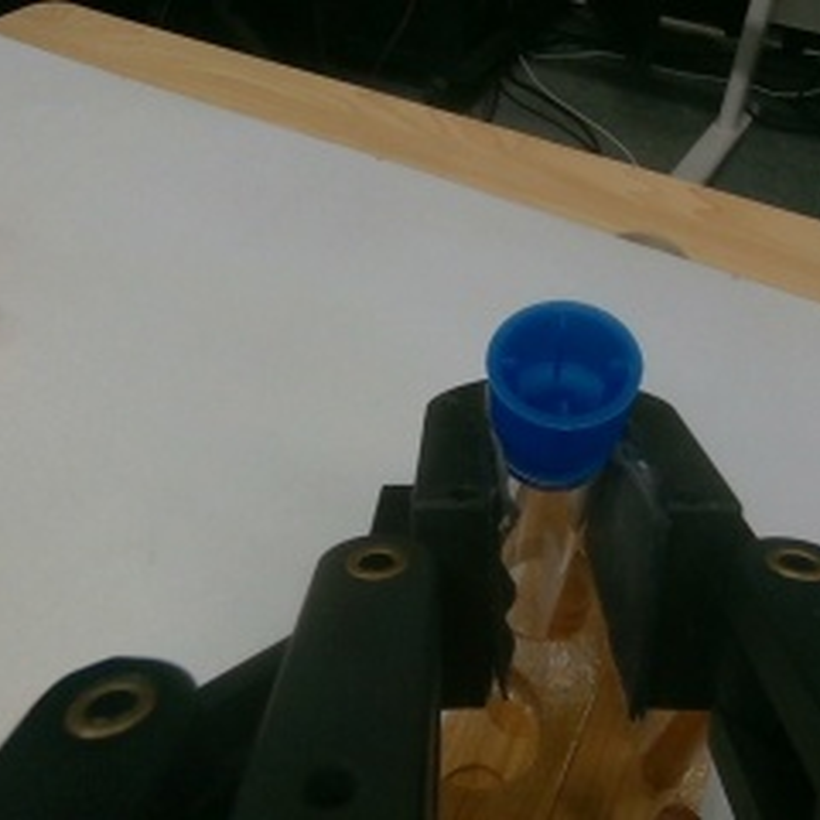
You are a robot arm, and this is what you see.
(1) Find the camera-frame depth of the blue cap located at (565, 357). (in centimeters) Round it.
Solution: 8 cm
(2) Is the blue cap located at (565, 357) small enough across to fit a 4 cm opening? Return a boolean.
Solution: True
